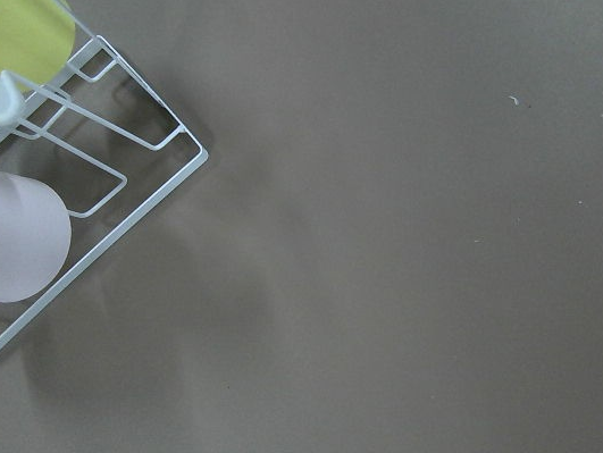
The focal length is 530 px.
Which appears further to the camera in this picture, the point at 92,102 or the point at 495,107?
the point at 92,102

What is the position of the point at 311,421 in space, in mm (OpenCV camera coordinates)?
(7, 134, 359)

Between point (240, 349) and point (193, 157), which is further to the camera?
point (193, 157)

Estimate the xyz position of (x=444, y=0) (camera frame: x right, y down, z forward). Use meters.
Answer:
(0.107, -0.169, 0.396)

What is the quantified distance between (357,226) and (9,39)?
0.244 m

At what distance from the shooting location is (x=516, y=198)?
36.5 cm

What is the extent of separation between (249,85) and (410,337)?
0.726 ft

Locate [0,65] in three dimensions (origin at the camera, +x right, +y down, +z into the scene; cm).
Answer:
(-17.9, -9.6, 31.8)

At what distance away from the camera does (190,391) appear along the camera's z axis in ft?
1.225

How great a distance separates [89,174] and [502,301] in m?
0.317

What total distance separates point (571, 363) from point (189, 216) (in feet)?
0.933

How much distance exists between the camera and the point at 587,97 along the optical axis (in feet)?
1.214

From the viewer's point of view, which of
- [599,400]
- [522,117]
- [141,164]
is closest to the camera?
[599,400]

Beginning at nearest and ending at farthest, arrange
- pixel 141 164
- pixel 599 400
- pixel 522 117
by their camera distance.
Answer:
pixel 599 400, pixel 522 117, pixel 141 164

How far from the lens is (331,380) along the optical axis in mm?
361

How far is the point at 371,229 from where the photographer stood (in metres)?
0.375

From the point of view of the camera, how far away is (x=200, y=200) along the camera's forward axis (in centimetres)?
39.6

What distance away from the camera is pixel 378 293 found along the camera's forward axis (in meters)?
0.367

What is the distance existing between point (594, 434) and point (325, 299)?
19.5cm

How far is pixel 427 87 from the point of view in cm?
38.7

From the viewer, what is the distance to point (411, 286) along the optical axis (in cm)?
36.5

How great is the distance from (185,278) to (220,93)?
143mm

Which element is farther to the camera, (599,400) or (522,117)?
(522,117)
